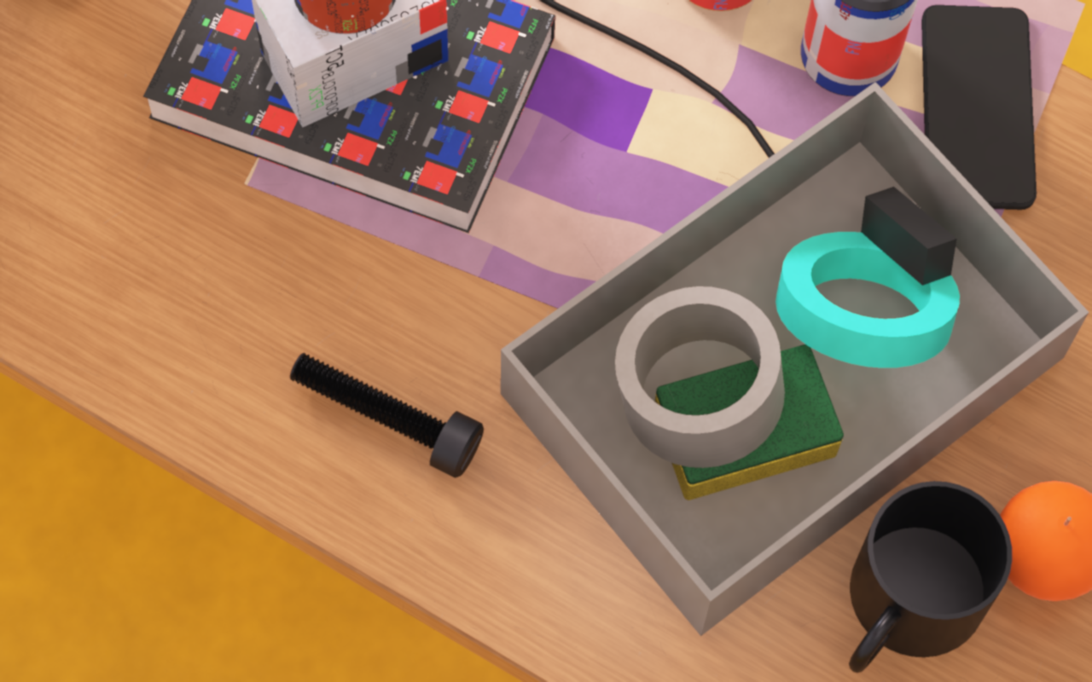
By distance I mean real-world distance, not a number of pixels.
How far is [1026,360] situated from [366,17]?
0.454m

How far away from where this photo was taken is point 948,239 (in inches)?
62.69

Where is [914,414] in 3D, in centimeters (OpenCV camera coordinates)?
(23.3, 4.7, 162.0)

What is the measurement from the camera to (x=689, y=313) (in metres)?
1.570

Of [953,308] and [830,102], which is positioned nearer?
[953,308]

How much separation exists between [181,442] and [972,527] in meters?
0.492

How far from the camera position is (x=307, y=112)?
1641 mm

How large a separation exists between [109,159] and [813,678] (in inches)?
22.29

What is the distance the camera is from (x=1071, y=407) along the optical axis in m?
1.627

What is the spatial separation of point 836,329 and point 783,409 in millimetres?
61

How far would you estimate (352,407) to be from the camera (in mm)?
1599

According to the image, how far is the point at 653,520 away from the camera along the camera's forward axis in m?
1.590

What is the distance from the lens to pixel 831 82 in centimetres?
169.2

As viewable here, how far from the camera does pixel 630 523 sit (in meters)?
1.543

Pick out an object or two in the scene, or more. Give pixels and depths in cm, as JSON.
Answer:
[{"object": "bolt", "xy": [396, 414], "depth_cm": 159.0}]

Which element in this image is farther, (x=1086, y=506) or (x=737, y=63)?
(x=737, y=63)

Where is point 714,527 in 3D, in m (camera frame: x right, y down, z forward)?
(0.104, 0.115, 1.589)
